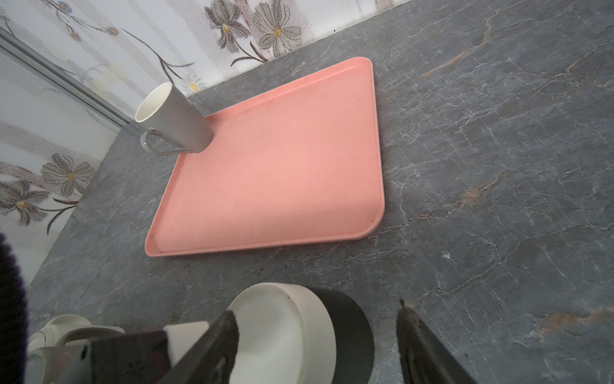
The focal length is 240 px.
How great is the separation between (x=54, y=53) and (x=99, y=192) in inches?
13.57

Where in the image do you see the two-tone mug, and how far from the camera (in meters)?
(283, 343), 0.134 meters

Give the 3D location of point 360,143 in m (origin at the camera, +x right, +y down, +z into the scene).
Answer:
(0.068, -0.056, 0.292)

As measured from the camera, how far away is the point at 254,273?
287 millimetres

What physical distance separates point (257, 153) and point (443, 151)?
0.260m

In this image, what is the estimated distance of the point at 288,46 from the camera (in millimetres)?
520

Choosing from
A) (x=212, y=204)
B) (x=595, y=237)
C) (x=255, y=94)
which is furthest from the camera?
(x=255, y=94)

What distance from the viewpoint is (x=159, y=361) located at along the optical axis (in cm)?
9.2

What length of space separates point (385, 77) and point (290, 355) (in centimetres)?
33.0

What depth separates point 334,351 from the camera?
0.142 m

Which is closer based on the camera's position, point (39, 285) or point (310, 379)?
point (310, 379)

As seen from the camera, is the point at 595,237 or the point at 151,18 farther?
the point at 151,18

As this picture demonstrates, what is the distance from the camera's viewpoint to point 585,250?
164mm

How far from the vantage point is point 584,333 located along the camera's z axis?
0.486 feet

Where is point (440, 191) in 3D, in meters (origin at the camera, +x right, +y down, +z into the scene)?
(0.132, -0.001, 0.228)

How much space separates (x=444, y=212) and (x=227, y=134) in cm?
37.6

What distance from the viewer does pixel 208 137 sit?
453 millimetres

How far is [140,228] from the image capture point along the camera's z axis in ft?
1.457
